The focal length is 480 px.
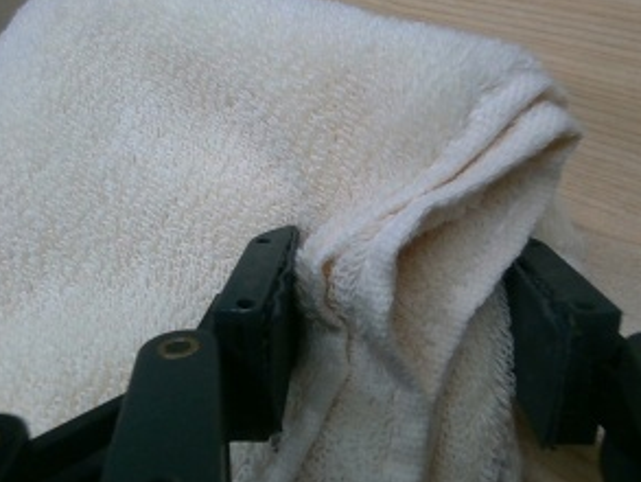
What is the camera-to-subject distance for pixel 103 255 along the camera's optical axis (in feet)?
0.295

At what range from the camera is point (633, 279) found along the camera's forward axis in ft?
0.331

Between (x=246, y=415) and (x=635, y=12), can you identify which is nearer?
(x=246, y=415)

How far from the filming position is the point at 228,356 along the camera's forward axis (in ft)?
0.230

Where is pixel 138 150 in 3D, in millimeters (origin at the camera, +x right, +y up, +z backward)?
(-34, 17, -92)

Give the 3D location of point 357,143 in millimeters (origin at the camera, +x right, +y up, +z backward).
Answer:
(7, 18, -86)

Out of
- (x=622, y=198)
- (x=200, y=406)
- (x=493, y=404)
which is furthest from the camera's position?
(x=622, y=198)

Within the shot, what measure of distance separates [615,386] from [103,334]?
0.267ft

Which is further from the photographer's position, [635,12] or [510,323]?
[635,12]

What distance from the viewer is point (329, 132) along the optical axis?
8.7cm

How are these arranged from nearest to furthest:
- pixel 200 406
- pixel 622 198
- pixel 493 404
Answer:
pixel 200 406 → pixel 493 404 → pixel 622 198

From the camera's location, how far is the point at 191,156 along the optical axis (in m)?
0.091

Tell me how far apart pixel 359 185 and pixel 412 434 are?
0.043 m

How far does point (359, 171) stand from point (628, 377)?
0.052 metres

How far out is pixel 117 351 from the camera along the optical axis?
84mm

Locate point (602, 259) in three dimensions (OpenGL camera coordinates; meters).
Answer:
(0.065, -0.004, -0.105)

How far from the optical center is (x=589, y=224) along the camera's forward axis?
4.30 inches

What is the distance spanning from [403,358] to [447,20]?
12.1 centimetres

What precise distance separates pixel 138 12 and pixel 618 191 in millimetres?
121

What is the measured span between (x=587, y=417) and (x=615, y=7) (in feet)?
0.398

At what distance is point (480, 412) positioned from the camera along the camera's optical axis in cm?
7.9

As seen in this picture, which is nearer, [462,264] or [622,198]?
[462,264]

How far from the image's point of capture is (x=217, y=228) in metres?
0.087
